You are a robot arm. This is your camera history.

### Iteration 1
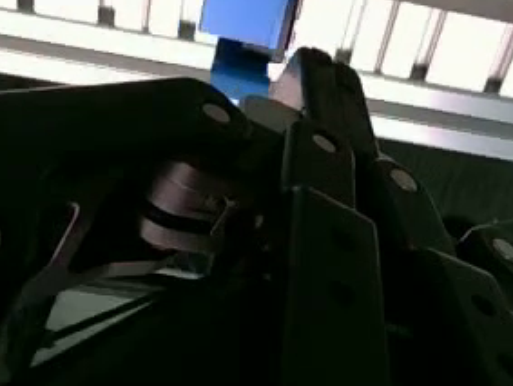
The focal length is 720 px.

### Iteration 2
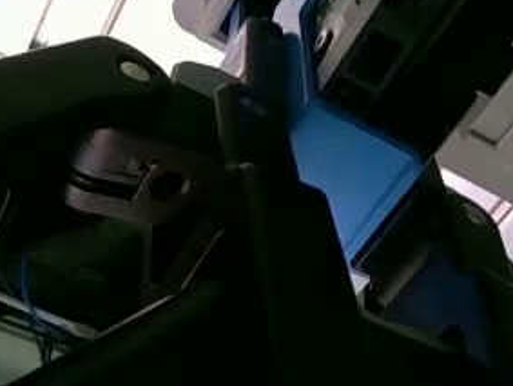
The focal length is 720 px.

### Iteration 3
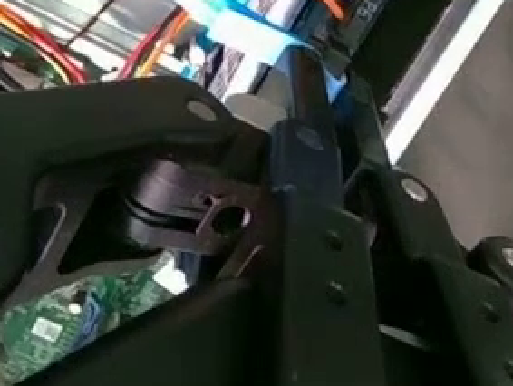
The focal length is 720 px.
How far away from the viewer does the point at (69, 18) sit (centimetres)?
about 30.8 cm
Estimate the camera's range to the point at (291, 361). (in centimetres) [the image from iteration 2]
about 7.1 cm
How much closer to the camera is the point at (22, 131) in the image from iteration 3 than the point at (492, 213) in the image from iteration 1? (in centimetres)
135.2 cm
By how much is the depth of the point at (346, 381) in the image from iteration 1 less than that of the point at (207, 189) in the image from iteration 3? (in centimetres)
3.8 cm
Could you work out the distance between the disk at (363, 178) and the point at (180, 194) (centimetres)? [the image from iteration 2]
about 3.0 cm
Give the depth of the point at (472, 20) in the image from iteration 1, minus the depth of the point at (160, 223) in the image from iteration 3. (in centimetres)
23.1 cm
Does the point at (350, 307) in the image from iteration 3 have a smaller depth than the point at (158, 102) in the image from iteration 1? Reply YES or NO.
YES
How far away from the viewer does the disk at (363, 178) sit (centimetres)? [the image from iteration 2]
about 11.6 cm
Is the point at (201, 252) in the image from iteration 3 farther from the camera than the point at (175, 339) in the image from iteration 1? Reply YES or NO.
YES
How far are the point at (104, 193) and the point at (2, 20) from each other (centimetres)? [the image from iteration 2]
about 18.9 cm
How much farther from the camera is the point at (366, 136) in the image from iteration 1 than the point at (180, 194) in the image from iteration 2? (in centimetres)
2.5 cm
